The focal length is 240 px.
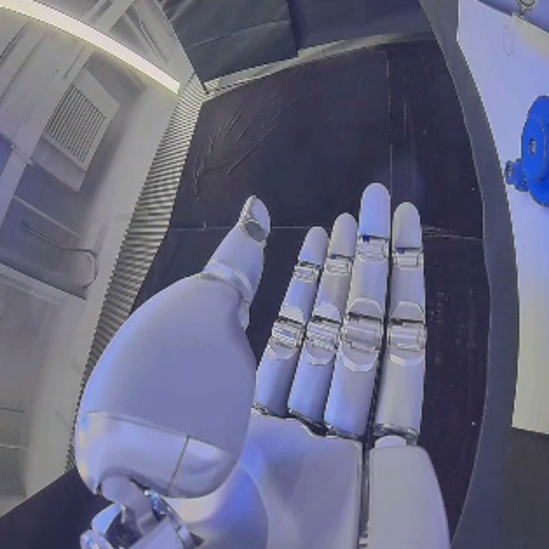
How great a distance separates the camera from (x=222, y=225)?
38.97 inches

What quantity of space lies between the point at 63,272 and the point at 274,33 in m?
2.020

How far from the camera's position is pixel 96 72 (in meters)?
1.333

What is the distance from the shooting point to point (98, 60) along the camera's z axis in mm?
1313

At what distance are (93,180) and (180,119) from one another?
2.843ft

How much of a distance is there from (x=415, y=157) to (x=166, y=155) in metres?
1.479

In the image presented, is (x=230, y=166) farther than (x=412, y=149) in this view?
Yes

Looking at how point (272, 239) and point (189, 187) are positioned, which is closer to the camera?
point (272, 239)

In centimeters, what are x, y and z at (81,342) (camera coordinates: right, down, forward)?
(-142.7, 41.1, 133.4)

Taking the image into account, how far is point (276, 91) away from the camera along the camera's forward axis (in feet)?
3.548

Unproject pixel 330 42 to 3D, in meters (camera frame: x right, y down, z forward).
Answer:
(0.342, -1.006, 1.053)

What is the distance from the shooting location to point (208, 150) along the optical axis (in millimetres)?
1197

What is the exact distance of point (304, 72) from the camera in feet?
3.404

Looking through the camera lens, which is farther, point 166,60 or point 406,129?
point 166,60

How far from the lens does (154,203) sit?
1.350 metres

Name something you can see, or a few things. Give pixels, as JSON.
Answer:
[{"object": "blue gear", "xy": [544, 150]}]

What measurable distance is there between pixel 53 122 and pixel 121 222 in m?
0.883

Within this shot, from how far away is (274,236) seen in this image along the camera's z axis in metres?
0.851
